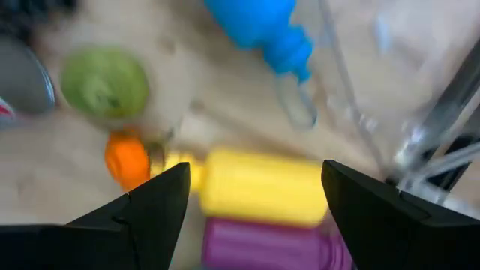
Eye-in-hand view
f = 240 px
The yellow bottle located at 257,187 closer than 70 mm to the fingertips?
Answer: no
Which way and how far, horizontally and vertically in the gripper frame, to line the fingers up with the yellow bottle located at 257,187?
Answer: 8 mm to the right and 90 mm down
